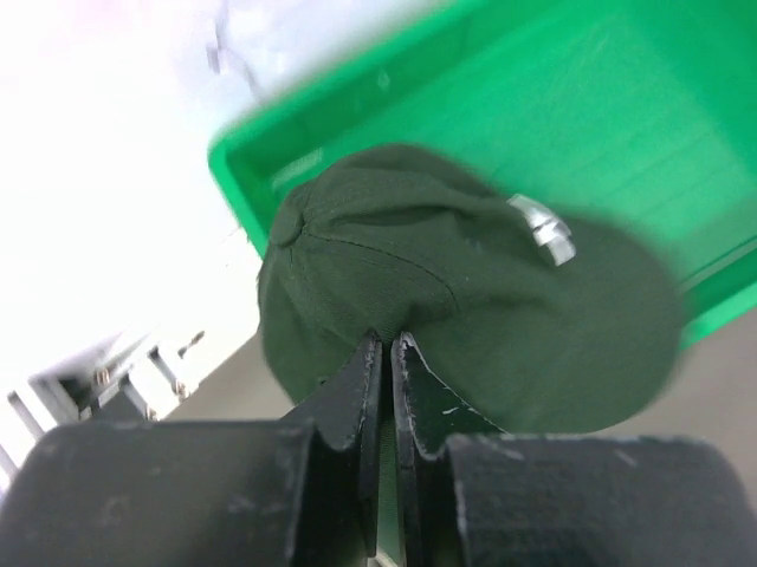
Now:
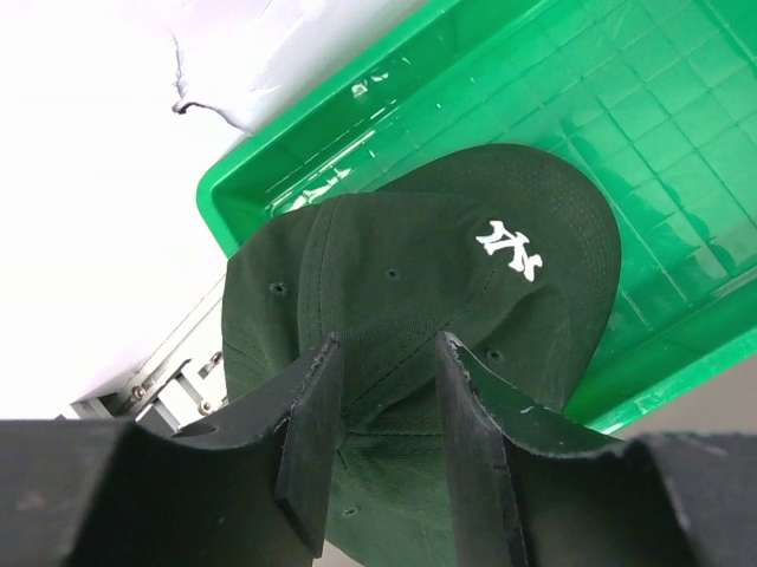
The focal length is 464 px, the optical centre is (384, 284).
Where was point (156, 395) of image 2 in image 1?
[124, 377]
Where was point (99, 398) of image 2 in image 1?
[59, 380]
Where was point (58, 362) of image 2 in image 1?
[27, 322]
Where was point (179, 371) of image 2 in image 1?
[153, 351]
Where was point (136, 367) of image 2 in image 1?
[101, 346]
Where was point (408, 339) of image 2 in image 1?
moved
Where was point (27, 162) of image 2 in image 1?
[69, 71]
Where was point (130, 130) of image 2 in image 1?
[168, 66]
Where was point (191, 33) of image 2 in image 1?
out of view
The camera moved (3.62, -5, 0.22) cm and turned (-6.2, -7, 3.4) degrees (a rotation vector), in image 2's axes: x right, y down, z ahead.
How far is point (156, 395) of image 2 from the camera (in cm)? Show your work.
Match in image 1: (124, 377)
Lens distortion: small
Corrected for the turn = (124, 377) rotated by (6.2, 7, -3.4) degrees = (202, 334)
Disparity in y = 334 - 395 = -61 px
Pixels from centre = 334 - 284 = 50 px
Depth = (focal length * move down - pixels from centre * move ahead) / disparity = (464 * (-5) - 50 * 0.22) / (-61) = (-2320 - 11) / (-61) = -2331 / (-61) = 38.2 cm
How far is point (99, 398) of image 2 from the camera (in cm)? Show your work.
Match in image 1: (59, 380)
Lens distortion: small
Corrected for the turn = (59, 380) rotated by (6.2, 7, -3.4) degrees = (146, 339)
Disparity in y = 339 - 398 = -59 px
Pixels from centre = 339 - 284 = 55 px
Depth = (focal length * move down - pixels from centre * move ahead) / disparity = (464 * (-5) - 55 * 0.22) / (-59) = (-2320 - 12.1) / (-59) = -2332.1 / (-59) = 39.5 cm
